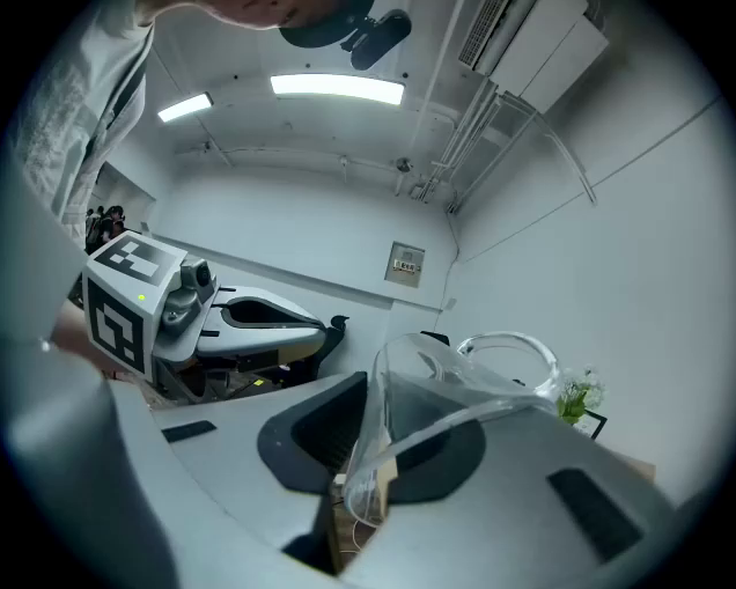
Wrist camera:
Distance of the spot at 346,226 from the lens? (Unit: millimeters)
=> 2151 mm.
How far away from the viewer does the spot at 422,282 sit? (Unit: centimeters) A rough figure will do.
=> 212 cm.
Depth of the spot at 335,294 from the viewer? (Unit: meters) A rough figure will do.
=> 2.15 m.
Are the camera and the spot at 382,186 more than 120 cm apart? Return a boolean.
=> True
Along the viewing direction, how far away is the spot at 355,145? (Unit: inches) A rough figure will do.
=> 68 in.
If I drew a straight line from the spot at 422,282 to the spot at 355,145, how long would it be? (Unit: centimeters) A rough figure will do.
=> 191 cm.
